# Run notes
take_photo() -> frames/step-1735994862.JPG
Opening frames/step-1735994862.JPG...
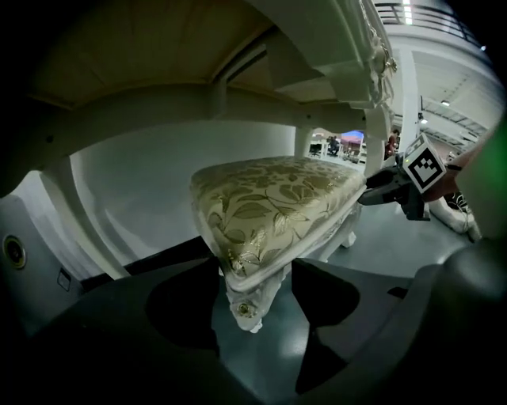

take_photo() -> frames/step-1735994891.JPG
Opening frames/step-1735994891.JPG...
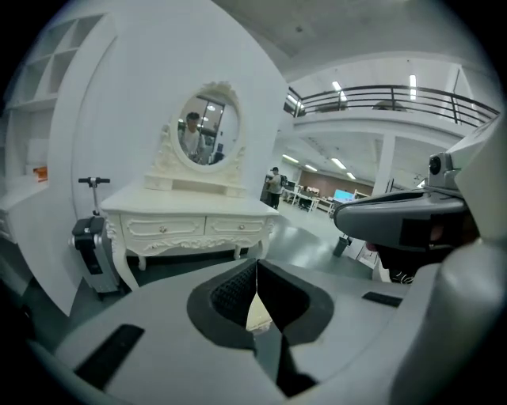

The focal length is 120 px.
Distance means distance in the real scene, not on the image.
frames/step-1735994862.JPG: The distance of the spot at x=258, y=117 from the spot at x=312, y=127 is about 273 mm.
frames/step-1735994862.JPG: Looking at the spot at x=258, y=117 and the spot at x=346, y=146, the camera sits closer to the spot at x=258, y=117.
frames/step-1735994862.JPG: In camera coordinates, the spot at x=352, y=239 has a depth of 492 mm.
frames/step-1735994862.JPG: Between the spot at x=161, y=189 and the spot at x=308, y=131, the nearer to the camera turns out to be the spot at x=161, y=189.
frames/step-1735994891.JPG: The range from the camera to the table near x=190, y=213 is 510 mm.
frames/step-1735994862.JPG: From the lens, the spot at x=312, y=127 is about 445 mm away.
